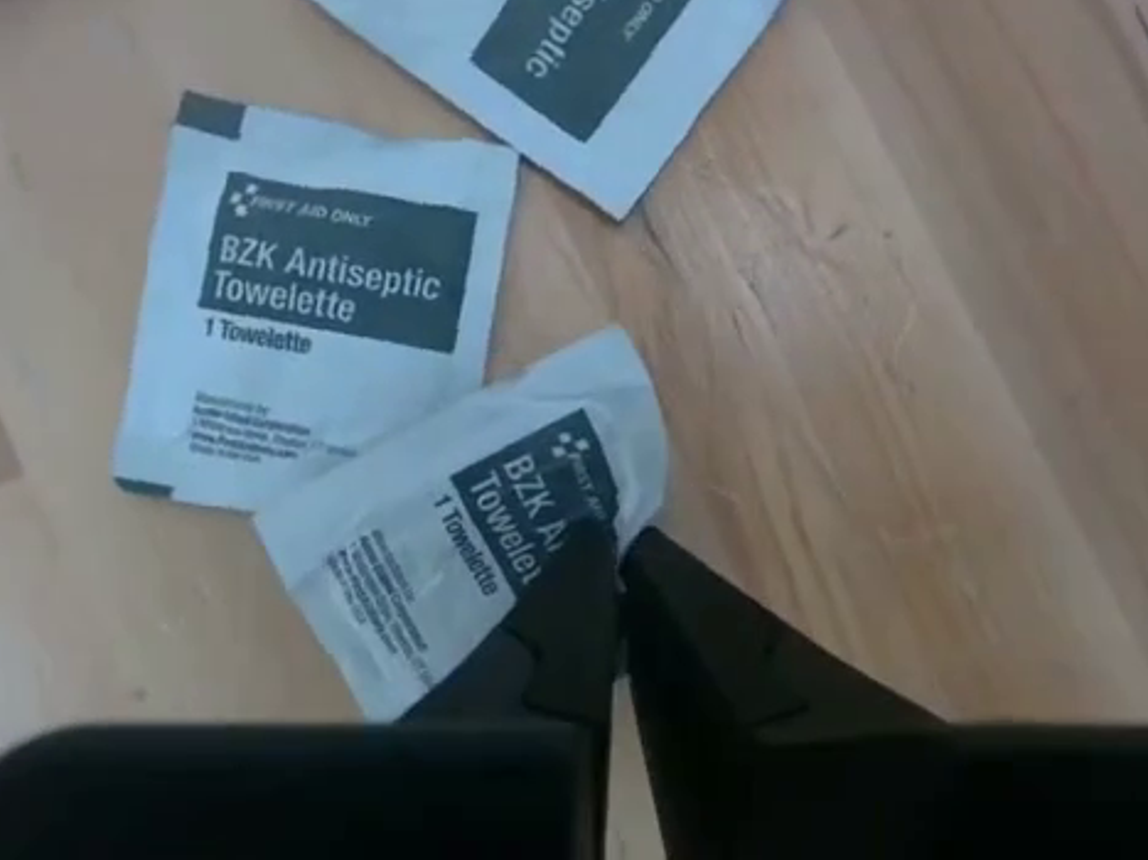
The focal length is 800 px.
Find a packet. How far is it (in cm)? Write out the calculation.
Position in the image: (330, 234)
Edges: (286, 487), (348, 129)
Apparent size = √((348 − 286)² + (487 − 129)²) = 363 px
True size ≈ 4.1 cm
Distance = focal length × true size ÷ apparent size = 800 × 4.1 ÷ 363 = 9.0 cm
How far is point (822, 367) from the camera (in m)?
0.086
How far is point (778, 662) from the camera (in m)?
0.067
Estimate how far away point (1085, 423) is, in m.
0.085
